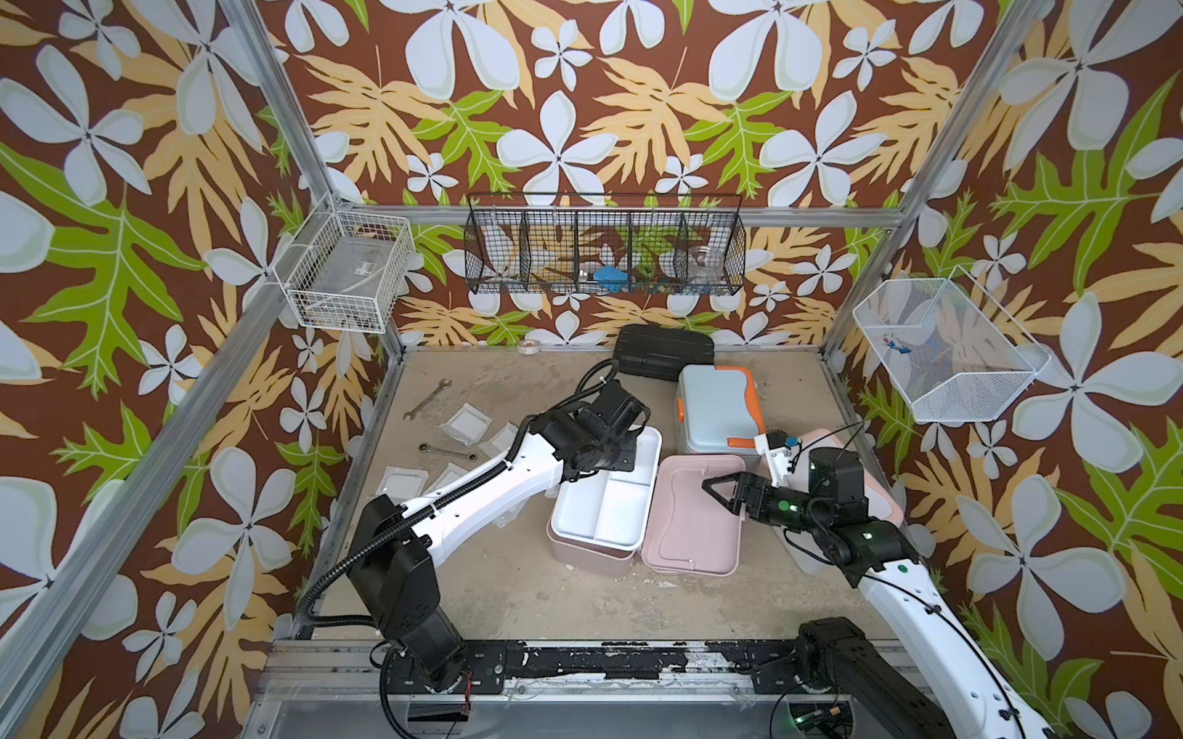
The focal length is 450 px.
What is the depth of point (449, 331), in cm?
123.2
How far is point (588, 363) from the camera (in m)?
1.21
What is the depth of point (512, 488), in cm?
50.0
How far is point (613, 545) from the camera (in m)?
0.71
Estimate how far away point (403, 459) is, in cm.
101.8
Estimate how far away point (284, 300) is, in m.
0.76
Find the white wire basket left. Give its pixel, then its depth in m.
(344, 277), 0.866 m
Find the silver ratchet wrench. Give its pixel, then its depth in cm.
(425, 448), 103.1 cm
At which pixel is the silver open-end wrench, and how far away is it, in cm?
(443, 383), 115.6 cm
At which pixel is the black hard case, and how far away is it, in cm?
(662, 351), 112.1 cm
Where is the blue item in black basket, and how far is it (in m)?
(612, 279), 0.964 m
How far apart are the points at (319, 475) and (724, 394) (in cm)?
85.0
